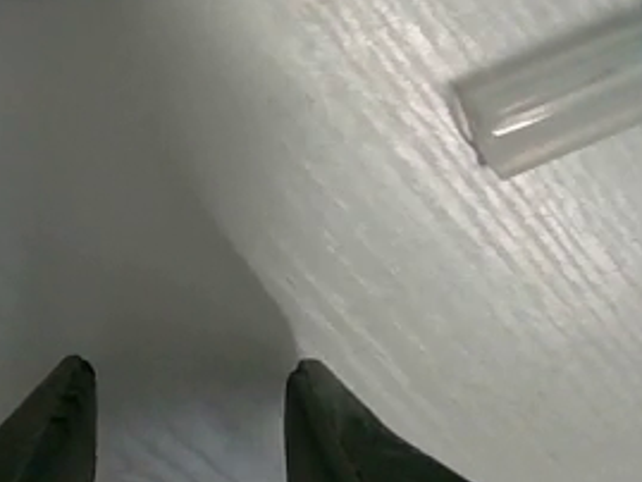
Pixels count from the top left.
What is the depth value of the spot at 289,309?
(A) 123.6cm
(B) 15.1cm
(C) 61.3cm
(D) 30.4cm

(B) 15.1cm

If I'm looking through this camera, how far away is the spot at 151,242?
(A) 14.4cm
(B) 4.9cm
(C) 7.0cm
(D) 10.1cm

(A) 14.4cm

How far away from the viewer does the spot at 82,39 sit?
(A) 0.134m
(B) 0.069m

(A) 0.134m

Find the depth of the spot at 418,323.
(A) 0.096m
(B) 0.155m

(B) 0.155m

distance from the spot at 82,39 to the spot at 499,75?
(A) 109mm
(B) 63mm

(B) 63mm

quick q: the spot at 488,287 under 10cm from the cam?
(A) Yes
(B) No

(B) No

